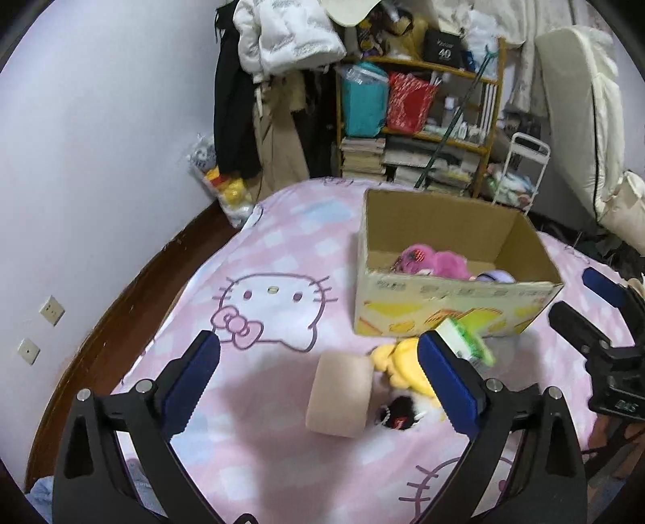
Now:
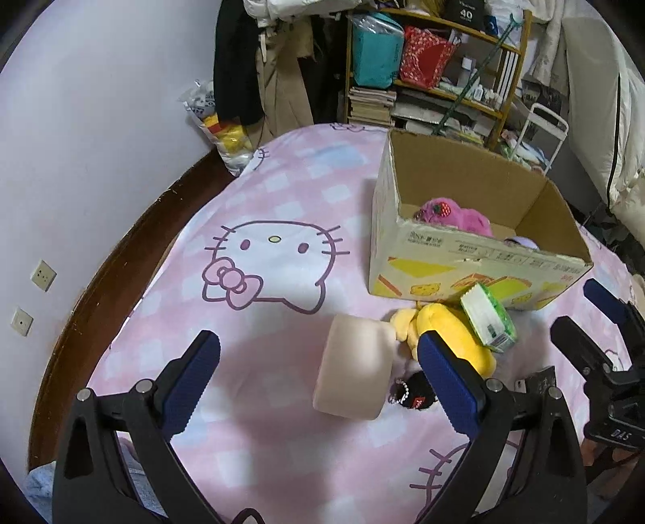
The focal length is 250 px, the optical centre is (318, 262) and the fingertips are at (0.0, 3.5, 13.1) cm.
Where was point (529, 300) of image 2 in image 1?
[506, 326]
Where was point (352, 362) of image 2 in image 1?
[338, 388]
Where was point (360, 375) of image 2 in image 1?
[345, 399]
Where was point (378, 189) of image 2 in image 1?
[359, 242]
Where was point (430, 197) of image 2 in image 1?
[408, 245]
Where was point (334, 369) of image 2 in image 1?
[322, 394]
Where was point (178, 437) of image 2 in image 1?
[180, 443]
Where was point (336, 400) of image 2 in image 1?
[325, 420]
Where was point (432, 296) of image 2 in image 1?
[409, 332]
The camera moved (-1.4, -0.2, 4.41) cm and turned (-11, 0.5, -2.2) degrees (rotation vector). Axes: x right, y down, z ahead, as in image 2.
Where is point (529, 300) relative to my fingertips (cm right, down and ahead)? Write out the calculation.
Same point in image 1: (506, 326)
Lens distortion: too large to triangulate
Depth by eye ≈ 20.4 cm
Right of the camera ≈ 23.9 cm
Down from the camera ≈ 4.3 cm
Offset = (right, down, depth) − fingertips = (23.9, 4.3, 20.4) − (0.0, 3.5, 13.1) = (23.9, 0.8, 7.3) cm
Would closing now pinch that exact spot? no
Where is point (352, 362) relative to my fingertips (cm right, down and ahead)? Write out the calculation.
Same point in image 1: (338, 388)
Lens distortion: too large to triangulate
Depth by eye ≈ 16.6 cm
Right of the camera ≈ 2.4 cm
Down from the camera ≈ 7.1 cm
Offset = (right, down, depth) − fingertips = (2.4, 7.1, 16.6) − (0.0, 3.5, 13.1) = (2.4, 3.6, 3.5) cm
Would closing now pinch that exact spot? no
